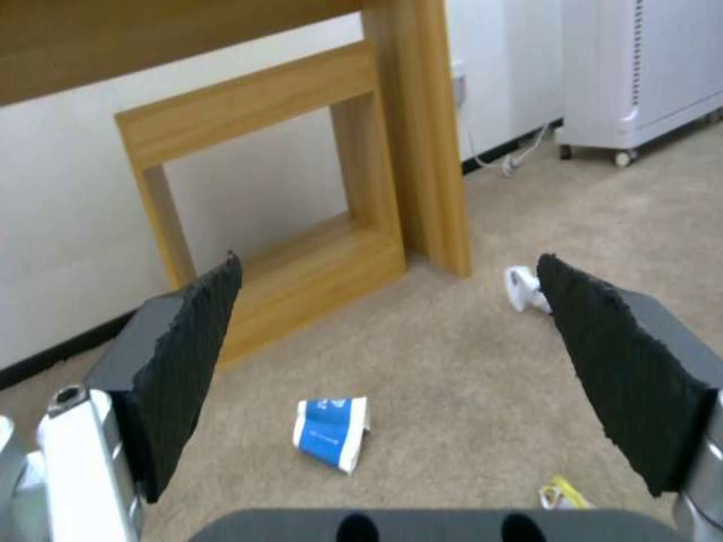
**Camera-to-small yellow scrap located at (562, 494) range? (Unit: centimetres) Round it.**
Depth: 42 centimeters.

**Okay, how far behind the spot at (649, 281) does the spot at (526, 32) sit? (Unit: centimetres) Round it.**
by 89 centimeters

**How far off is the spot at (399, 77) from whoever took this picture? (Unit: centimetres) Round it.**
Roughly 89 centimeters.

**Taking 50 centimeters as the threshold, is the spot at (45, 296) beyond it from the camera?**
Yes

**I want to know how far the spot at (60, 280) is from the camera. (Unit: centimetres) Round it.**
Depth: 111 centimeters.

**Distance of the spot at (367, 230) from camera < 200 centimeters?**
Yes

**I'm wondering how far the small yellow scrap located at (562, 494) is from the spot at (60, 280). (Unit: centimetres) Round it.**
135 centimeters or so.

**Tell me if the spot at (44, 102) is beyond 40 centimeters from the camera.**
Yes

